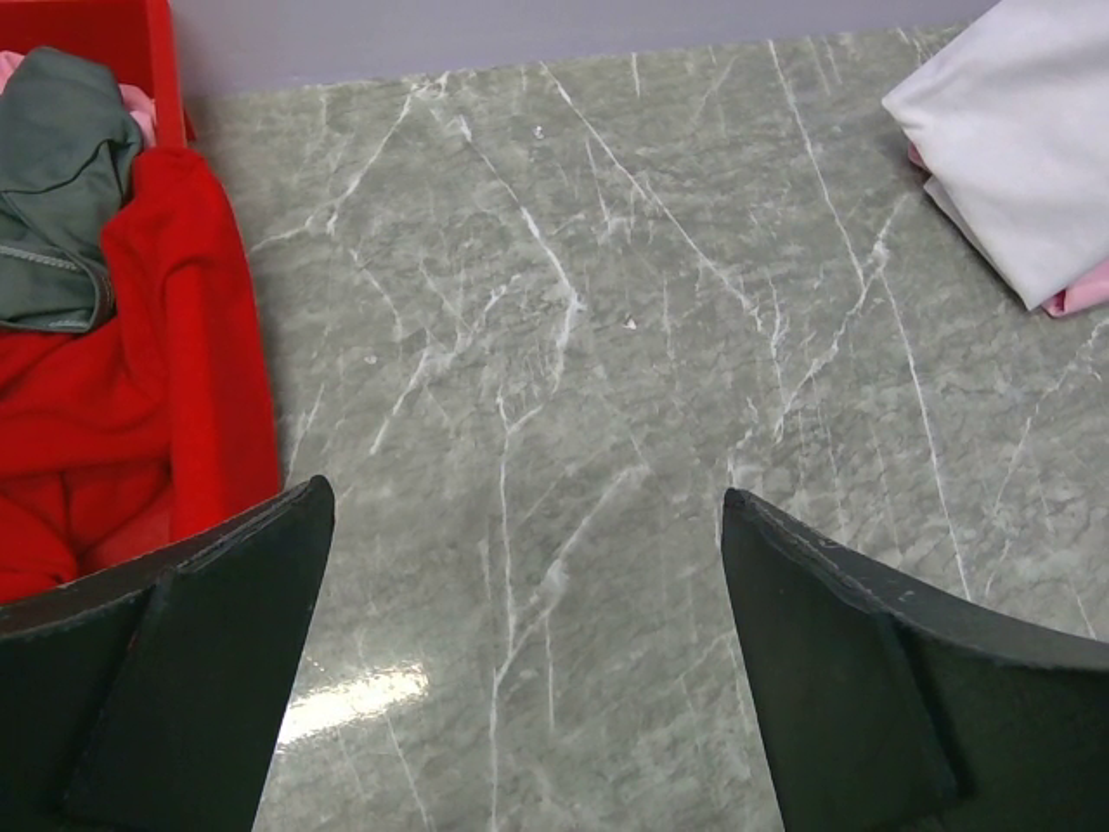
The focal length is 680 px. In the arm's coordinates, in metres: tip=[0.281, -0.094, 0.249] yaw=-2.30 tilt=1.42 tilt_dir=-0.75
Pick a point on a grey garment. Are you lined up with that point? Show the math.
Grey garment: pixel (71, 143)
Going straight down, the gripper lands at: (479, 683)
Gap right in the image ≈ -0.254 m
Gap up in the image ≈ 0.265 m
Image right, in the arm's axes = (cos(yaw), sin(yaw)) = (cos(-2.30), sin(-2.30)) = (-0.666, -0.746)
Image up, in the arm's axes = (-sin(yaw), cos(yaw)) = (0.746, -0.666)
Move = gap right × image right + gap up × image up = -0.254 × (-0.666, -0.746) + 0.265 × (0.746, -0.666) = (0.367, 0.013) m
Goal = tip + move = (0.281, -0.094) + (0.367, 0.013) = (0.648, -0.081) m
Length of the move = √(0.367² + 0.013²) = 0.367 m
Lined up (within 0.02 m)? 0.367 ≥ 0.02, so no
